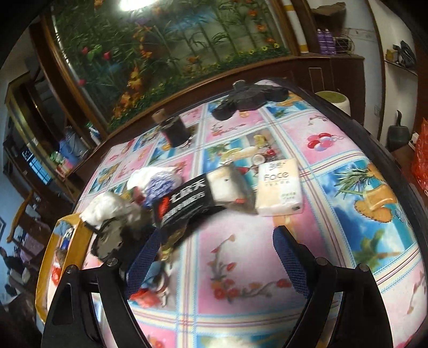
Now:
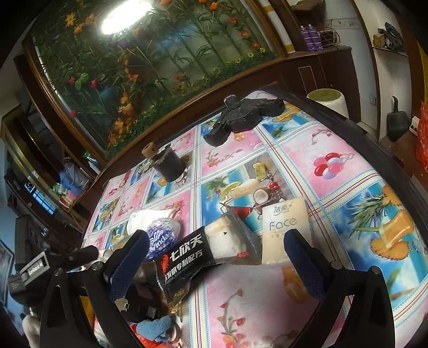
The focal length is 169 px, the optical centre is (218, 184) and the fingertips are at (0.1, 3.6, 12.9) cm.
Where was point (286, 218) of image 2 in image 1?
[279, 172]
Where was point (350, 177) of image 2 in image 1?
[338, 152]
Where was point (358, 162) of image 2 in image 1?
[347, 143]
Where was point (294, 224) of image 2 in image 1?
[286, 177]
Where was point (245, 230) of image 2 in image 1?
[244, 182]
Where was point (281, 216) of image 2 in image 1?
[274, 171]
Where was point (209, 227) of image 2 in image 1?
[212, 174]
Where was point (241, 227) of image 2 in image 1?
[240, 178]
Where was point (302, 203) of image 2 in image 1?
[294, 162]
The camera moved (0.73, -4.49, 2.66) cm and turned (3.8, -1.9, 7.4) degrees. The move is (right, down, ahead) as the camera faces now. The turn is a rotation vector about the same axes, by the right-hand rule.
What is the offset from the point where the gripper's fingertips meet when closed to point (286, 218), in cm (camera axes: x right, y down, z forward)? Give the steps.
Match in image 1: (279, 172)
Lens distortion: too large to triangulate
Estimated depth ≈ 15.2 cm
Right of the camera ≈ 6.7 cm
Down from the camera ≈ 3.3 cm
From the fingertips = (right, down, depth) - fingertips = (6.7, 3.3, 15.2) - (0.1, 3.6, 12.9) = (6.6, -0.3, 2.3) cm
Between the fingers? no
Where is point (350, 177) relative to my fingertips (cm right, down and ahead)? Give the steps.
Match in image 1: (338, 152)
Lens distortion: too large to triangulate
Estimated depth ≈ 15.6 cm
Right of the camera ≈ 15.9 cm
Down from the camera ≈ -0.8 cm
From the fingertips = (right, down, depth) - fingertips = (15.9, -0.8, 15.6) - (0.1, 3.6, 12.9) = (15.8, -4.4, 2.7) cm
Between the fingers? no
